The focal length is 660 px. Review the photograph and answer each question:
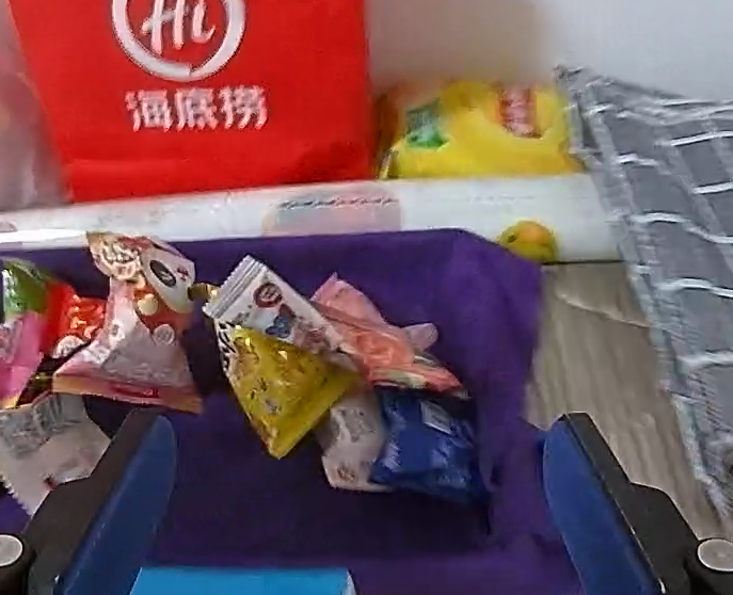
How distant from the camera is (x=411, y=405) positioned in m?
0.295

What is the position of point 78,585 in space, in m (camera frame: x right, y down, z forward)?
(-0.036, 0.037, 0.071)

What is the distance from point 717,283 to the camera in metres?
0.326

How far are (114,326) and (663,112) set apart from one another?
15.19 inches

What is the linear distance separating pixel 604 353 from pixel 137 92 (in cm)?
32.7

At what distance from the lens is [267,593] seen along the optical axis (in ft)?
0.683

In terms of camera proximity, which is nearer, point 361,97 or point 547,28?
point 361,97

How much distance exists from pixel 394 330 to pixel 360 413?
51 millimetres

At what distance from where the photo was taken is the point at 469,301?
34.8 centimetres

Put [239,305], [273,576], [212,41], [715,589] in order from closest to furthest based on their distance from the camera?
[715,589], [273,576], [239,305], [212,41]

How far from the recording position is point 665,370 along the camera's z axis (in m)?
0.316

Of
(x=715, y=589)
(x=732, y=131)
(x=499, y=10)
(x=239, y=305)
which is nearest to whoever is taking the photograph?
(x=715, y=589)

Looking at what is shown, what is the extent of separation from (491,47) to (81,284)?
1.131 ft

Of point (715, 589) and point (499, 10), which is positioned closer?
point (715, 589)

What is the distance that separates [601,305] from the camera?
382mm

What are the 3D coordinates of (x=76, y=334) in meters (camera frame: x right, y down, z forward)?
(-0.151, 0.021, 0.321)

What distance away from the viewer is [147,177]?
433mm

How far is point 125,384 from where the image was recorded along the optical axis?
30.4 cm

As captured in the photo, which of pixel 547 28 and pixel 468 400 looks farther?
pixel 547 28

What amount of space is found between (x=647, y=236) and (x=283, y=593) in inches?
9.96

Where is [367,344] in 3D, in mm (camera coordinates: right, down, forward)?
(1, 22, 303)

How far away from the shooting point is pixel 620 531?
0.265 ft

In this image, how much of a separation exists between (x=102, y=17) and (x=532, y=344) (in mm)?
317
